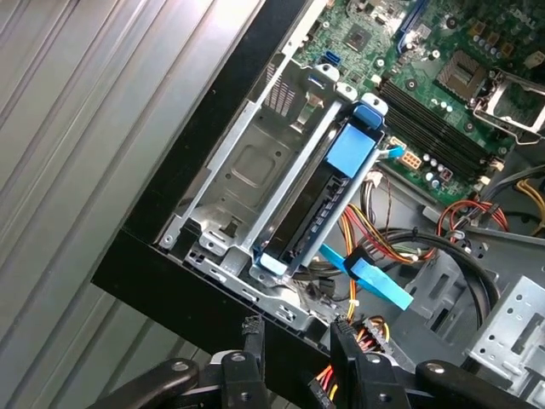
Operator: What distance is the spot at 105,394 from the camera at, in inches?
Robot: 14.2
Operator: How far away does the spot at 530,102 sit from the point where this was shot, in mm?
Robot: 343
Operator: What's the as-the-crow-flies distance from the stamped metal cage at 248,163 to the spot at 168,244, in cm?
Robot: 18.1
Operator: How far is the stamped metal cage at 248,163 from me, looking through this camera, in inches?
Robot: 13.9
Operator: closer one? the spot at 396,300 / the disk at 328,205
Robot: spot at 396,300
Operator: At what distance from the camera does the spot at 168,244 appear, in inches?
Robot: 7.4
